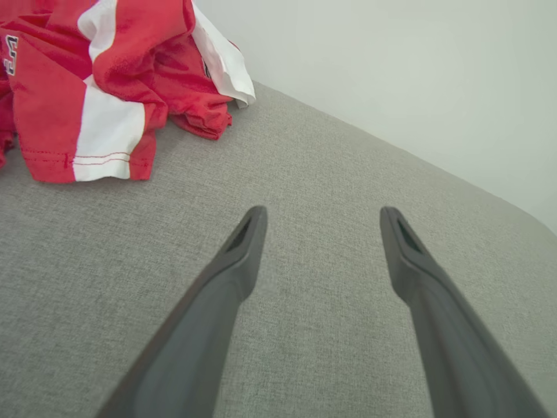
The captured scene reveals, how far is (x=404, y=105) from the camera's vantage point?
58.8cm

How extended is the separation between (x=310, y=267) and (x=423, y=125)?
55.7cm

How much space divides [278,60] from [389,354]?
1.781ft

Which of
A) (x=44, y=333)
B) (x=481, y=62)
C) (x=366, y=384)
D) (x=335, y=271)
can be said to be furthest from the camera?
(x=481, y=62)

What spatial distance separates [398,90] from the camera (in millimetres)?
568

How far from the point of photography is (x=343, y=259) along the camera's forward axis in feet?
0.77

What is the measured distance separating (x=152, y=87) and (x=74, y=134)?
7.8 centimetres

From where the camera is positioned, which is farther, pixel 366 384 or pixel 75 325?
pixel 366 384

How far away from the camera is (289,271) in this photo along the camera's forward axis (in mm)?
209

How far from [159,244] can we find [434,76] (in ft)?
2.00

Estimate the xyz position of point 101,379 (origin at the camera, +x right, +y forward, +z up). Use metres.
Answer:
(-0.084, 0.143, -0.081)

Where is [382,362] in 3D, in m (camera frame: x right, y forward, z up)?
(0.074, 0.194, -0.109)

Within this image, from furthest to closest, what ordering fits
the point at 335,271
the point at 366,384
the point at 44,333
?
the point at 335,271 > the point at 366,384 > the point at 44,333

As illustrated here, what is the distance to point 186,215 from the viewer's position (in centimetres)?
20.8

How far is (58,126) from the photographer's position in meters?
0.18

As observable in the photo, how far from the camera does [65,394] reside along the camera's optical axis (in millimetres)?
136

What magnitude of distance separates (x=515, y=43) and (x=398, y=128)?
27.4 centimetres

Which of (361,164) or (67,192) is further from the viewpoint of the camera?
(361,164)

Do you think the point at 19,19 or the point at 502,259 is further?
the point at 502,259

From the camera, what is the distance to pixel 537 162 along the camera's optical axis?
63.5 centimetres

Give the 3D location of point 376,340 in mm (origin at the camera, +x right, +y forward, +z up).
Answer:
(72, 202, -97)

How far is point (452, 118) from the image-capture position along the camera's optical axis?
593 mm

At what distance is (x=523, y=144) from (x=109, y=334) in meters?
0.85
